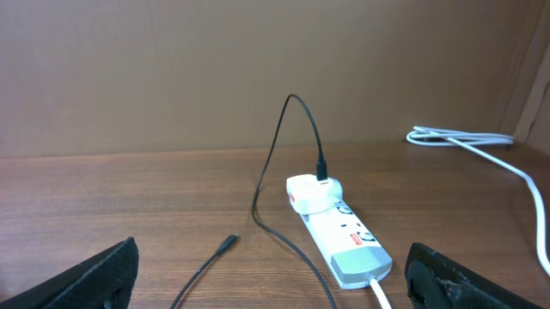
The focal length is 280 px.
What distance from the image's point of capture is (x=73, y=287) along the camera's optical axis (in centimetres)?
6.5

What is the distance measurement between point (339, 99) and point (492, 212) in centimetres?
33.1

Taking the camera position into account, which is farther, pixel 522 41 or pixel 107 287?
pixel 522 41

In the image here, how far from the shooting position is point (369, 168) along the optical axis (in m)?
0.524

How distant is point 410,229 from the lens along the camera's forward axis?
36.9cm

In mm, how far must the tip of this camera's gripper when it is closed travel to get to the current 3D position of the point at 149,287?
272

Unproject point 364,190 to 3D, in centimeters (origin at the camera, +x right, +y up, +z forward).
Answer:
(15.2, -6.2, 45.9)

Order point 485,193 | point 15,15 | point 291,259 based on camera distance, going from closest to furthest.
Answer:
point 291,259 → point 485,193 → point 15,15

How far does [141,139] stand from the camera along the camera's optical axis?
24.73 inches

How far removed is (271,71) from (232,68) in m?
0.078

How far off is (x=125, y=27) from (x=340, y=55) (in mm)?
421

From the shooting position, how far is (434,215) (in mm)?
393

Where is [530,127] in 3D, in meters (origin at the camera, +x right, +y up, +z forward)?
(0.546, 0.055, 0.583)

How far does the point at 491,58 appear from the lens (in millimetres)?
557

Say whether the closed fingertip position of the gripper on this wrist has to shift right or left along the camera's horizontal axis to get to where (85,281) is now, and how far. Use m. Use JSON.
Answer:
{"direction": "left", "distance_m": 0.046}

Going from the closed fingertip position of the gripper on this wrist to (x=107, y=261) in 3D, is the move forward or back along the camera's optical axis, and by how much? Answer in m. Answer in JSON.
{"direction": "back", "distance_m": 0.017}

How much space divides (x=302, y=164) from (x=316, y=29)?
0.859 ft

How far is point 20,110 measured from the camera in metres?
0.597

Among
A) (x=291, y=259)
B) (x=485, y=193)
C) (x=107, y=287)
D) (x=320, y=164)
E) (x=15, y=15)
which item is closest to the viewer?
(x=107, y=287)

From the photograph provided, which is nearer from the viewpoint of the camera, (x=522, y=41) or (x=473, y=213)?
(x=473, y=213)

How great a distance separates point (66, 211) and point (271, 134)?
0.401 meters

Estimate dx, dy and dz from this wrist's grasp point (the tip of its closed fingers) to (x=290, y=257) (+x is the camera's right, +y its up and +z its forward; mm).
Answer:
(23, -90, 240)

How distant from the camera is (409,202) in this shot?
42.6 cm

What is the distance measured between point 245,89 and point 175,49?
156 mm

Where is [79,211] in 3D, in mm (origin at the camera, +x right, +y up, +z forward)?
(-308, -93, 442)

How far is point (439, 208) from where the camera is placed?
0.407 meters
